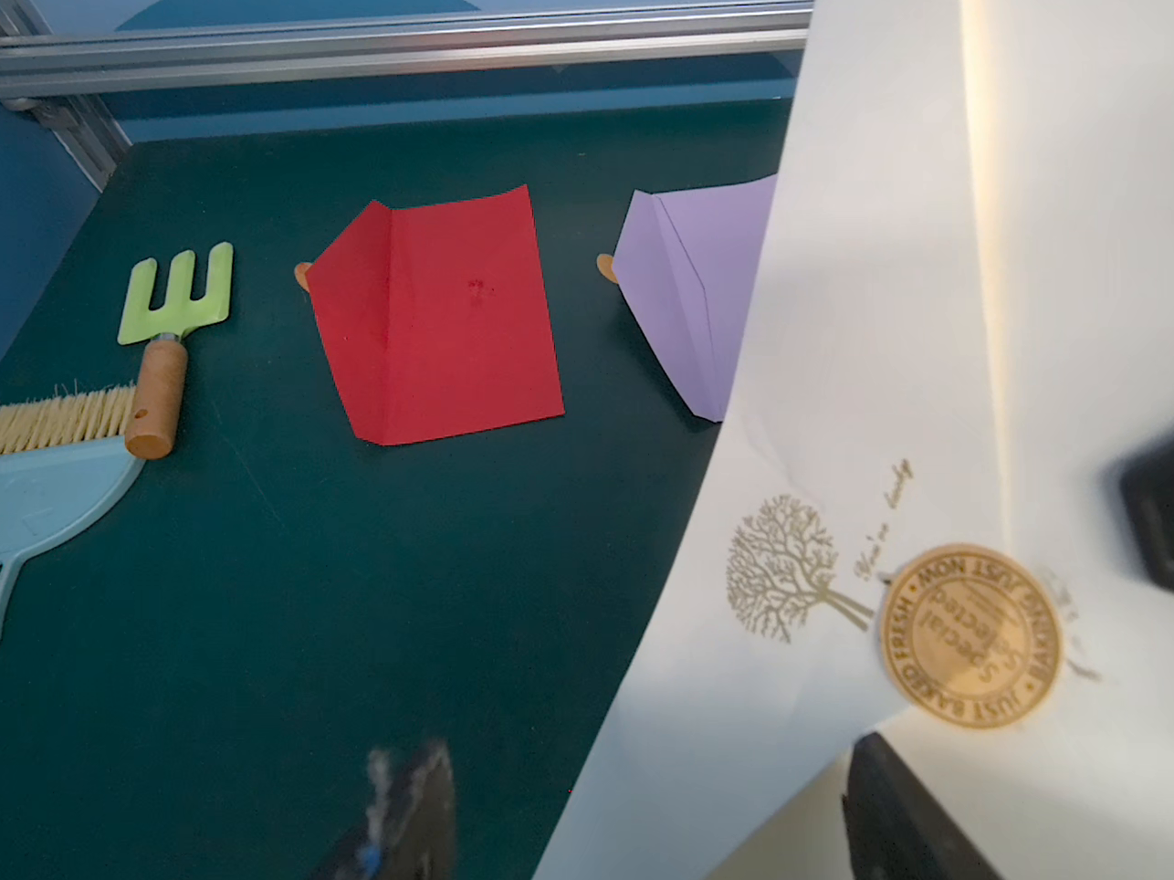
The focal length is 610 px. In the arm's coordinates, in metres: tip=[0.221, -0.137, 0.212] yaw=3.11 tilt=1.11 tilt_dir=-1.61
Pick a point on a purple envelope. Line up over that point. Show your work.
Purple envelope: pixel (693, 232)
Where the gripper would land: (642, 835)
Offset right in the image ≈ 0.036 m
Offset up in the image ≈ 0.355 m
Image right, in the arm's axes = (cos(yaw), sin(yaw)) = (cos(3.11), sin(3.11)) = (-1.000, 0.032)
Image up, in the arm's axes = (-sin(yaw), cos(yaw)) = (-0.032, -1.000)
Move = offset right · image right + offset up · image up = 0.036 · (-1.000, 0.032) + 0.355 · (-0.032, -1.000) = (-0.047, -0.354) m
Goal = tip + move = (0.221, -0.137) + (-0.047, -0.354) = (0.174, -0.491) m
Distance to move = √((-0.047)² + (-0.354)²) = 0.357 m
Lined up before moving (within 0.02 m)? 0.357 ≥ 0.02, so no
